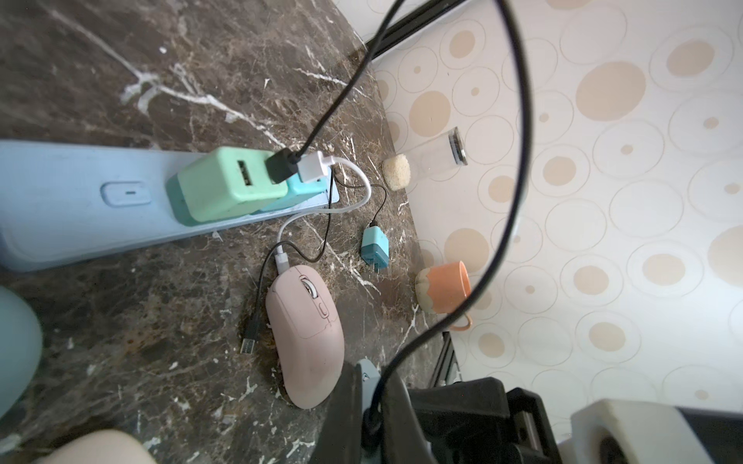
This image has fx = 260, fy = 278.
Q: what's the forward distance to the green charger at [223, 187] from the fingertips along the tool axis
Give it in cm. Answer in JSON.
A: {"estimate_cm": 5.4}
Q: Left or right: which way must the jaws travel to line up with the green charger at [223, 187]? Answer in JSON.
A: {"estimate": "left"}
